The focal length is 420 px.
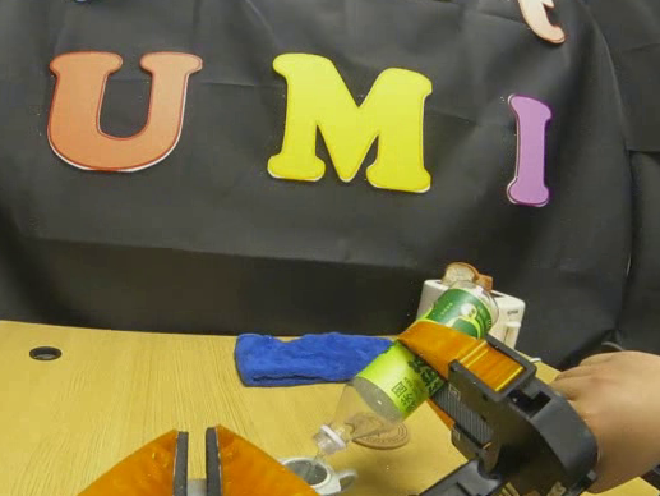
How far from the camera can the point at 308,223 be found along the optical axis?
0.775 meters

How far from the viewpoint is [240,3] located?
0.738m

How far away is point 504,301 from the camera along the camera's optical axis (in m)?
0.686

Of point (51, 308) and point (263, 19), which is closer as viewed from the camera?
point (51, 308)

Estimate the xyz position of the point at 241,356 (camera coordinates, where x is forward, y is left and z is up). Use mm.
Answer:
(612, 132, -193)

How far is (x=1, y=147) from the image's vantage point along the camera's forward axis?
577 mm

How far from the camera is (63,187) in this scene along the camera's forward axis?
63.3 cm

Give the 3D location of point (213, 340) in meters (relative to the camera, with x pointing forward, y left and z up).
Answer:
(0.716, 0.209, -0.196)

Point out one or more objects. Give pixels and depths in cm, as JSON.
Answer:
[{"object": "bottle", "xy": [397, 382], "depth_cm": 27.7}, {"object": "teapot", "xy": [318, 473], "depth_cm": 28.7}, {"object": "blue cloth", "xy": [303, 357], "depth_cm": 62.8}]

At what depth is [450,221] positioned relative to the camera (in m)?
0.858

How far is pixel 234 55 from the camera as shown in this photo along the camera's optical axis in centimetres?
73.9

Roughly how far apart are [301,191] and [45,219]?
0.496 metres

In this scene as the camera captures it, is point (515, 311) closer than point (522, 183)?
Yes

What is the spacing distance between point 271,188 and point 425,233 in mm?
336

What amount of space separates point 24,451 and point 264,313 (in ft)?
1.734

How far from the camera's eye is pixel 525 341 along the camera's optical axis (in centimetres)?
94.2

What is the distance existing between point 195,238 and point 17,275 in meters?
0.373
